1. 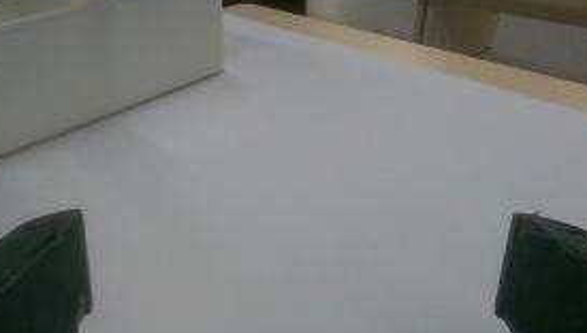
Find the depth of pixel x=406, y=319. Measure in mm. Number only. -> 218
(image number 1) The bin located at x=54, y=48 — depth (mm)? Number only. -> 333
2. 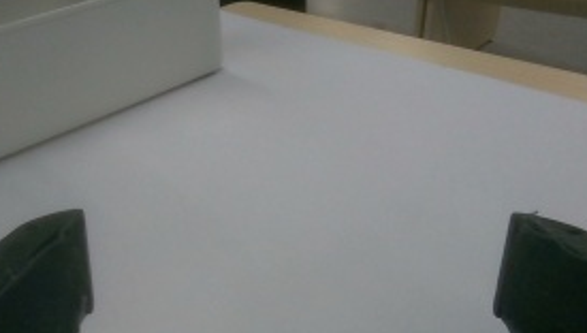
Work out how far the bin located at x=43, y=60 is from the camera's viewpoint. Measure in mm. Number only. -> 331
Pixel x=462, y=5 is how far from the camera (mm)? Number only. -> 1887
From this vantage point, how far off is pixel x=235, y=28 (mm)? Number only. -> 556
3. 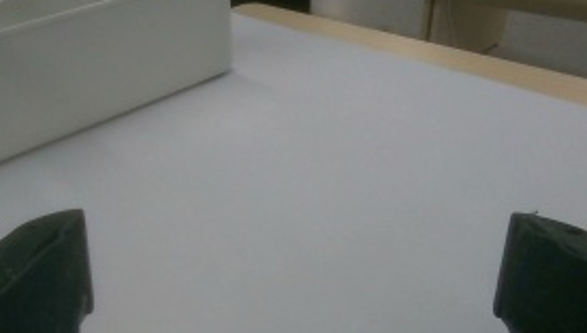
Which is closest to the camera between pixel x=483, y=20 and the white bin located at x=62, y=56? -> white bin located at x=62, y=56
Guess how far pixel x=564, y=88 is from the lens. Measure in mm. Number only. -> 441
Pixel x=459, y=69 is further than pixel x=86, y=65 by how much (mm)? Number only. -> 133
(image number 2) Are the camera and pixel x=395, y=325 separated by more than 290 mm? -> no
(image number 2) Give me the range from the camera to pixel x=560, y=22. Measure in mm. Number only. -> 2237
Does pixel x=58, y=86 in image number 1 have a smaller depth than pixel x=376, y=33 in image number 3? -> yes
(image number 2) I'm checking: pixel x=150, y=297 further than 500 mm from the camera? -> no
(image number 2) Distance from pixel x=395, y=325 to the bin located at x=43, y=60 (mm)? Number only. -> 301
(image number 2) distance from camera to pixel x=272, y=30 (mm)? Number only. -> 539
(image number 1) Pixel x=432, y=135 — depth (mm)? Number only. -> 351
